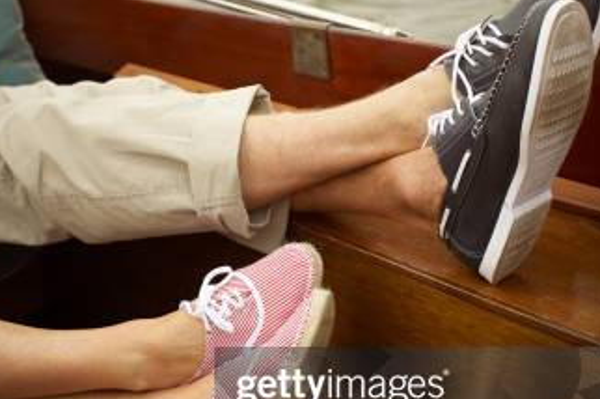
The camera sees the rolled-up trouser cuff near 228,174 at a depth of 1.72 metres.
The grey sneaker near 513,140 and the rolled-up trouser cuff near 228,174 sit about 0.32 metres from each other.
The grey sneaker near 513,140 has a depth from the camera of 1.57 metres.
